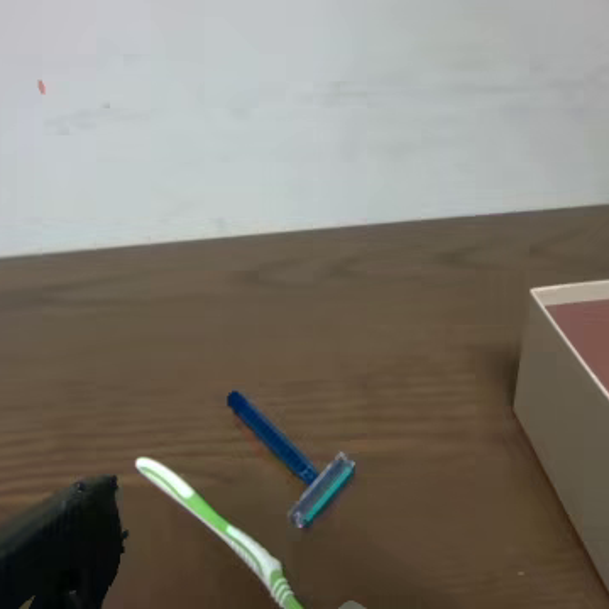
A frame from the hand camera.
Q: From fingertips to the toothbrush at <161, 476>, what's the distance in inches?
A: 10 in
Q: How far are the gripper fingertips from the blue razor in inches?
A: 9 in
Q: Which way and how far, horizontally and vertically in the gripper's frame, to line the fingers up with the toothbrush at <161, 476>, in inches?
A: left by 5 in, down by 6 in
